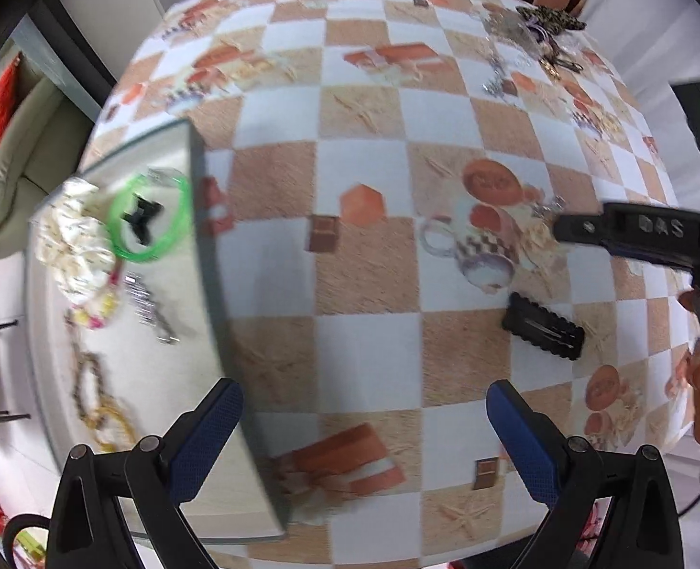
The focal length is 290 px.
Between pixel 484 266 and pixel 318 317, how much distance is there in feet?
0.396

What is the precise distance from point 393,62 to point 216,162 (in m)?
0.187

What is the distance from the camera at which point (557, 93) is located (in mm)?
231

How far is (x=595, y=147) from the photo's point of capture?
0.728 ft

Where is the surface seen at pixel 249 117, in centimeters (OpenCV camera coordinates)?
(-8.5, -14.0, 21.0)

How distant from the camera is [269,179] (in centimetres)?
20.0

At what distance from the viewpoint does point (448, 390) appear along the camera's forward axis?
0.592 ft

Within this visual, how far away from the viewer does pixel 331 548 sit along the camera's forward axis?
154mm

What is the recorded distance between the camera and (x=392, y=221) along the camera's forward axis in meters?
0.198

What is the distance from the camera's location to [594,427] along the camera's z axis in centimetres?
17.4

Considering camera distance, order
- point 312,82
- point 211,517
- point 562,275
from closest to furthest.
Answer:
1. point 211,517
2. point 562,275
3. point 312,82

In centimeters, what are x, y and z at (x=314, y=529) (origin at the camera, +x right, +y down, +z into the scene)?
(-2.9, 17.6, 15.9)

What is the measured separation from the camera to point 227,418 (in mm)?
95

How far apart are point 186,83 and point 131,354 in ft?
0.856

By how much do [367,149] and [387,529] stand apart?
0.935ft

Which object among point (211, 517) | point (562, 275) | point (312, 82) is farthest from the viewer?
point (312, 82)

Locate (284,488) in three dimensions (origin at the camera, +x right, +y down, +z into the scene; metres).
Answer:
(-0.047, 0.141, 0.166)

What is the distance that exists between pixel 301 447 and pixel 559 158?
0.332 m

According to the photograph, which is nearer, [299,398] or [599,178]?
[299,398]

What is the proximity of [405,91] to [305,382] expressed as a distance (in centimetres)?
24.8

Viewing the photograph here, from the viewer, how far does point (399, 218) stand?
19.8 centimetres
